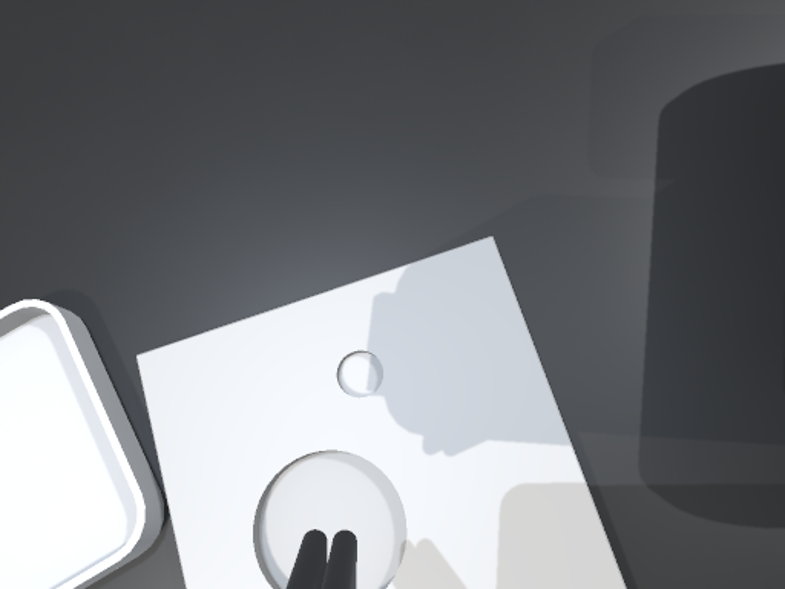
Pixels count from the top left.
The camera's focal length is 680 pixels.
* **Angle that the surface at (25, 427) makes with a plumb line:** 90°
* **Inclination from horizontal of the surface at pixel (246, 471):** 0°
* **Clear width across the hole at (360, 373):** 1.3 centimetres
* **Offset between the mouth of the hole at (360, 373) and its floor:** 0.3 centimetres
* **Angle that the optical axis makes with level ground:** 75°
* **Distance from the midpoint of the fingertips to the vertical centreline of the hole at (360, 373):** 4.2 centimetres
